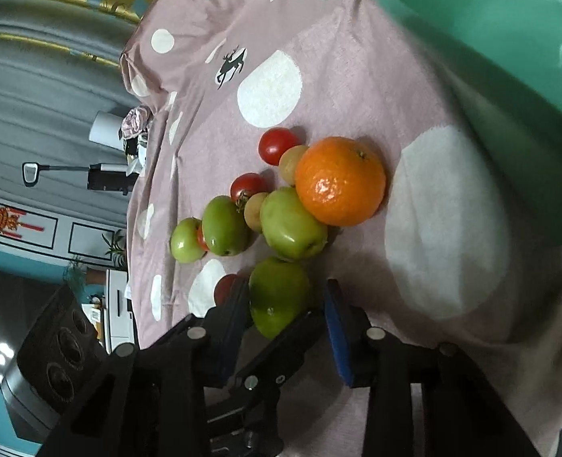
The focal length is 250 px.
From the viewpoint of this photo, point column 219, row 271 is two hundred ten millimetres away.
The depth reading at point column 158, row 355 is sixty-six millimetres.
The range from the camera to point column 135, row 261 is four hundred thirty-two millimetres.
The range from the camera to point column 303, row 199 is one hundred eleven millimetres.
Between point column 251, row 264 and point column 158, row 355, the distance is one hundred eighteen millimetres.
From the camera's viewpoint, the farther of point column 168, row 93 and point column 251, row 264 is point column 168, row 93.
